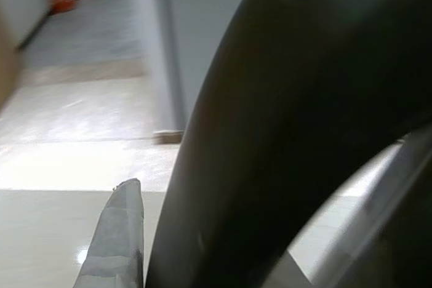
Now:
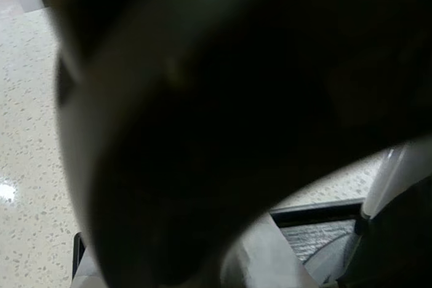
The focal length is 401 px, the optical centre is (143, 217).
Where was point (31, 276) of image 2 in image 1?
out of view
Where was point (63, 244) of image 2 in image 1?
out of view
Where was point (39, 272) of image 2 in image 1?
out of view
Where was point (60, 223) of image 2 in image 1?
out of view
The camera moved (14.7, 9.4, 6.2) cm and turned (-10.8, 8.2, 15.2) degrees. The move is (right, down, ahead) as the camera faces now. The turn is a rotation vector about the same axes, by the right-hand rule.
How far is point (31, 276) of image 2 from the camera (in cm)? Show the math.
In image 1: out of view, so can't triangulate
Estimated depth: about 30.7 cm
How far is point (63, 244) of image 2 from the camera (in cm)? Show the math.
In image 1: out of view, so can't triangulate
Estimated depth: about 31.5 cm
